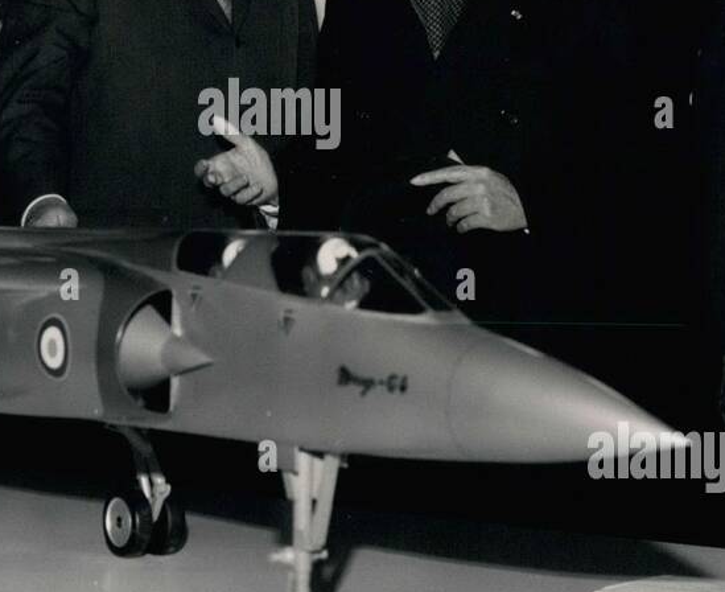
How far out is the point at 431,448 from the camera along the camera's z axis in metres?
2.50

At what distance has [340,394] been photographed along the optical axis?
2.55 meters

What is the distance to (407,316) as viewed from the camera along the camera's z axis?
8.30ft

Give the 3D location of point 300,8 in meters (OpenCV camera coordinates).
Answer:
(-0.12, -0.58, 3.13)

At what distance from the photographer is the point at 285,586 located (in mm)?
3071

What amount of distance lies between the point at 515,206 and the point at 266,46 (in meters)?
0.59

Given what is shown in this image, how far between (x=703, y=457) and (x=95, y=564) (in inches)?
54.3

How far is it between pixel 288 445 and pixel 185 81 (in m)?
0.82

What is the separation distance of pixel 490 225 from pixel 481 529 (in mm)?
926

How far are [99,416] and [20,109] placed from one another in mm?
674

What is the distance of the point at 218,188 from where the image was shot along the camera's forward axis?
3027 mm

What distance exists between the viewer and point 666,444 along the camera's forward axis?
2.36 metres

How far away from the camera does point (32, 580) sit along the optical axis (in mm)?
3301

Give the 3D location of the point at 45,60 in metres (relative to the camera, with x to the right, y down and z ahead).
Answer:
(-0.63, -0.46, 3.04)

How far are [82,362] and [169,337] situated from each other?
0.18 metres

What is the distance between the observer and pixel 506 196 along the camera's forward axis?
2969 mm

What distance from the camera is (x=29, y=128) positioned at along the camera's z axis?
3.03 meters

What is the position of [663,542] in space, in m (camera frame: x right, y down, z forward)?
(0.68, 0.56, 3.66)
